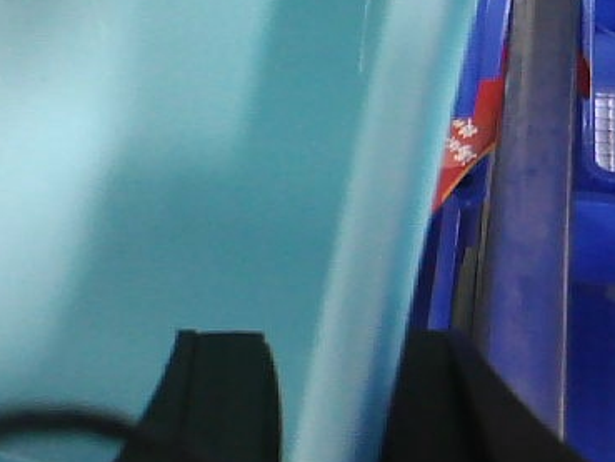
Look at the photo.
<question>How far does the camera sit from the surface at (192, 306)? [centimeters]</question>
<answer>Somewhere near 21.2 centimeters.</answer>
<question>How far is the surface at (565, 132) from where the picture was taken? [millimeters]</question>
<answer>Around 400 millimeters.</answer>
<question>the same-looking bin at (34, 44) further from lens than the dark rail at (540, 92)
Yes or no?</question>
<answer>no</answer>
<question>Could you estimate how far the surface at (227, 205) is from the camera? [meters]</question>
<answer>Close to 0.211 meters.</answer>
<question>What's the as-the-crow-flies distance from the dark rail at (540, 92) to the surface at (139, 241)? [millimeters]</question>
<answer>Around 269 millimeters, point to point.</answer>
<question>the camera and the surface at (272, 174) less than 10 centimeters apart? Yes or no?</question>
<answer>no</answer>
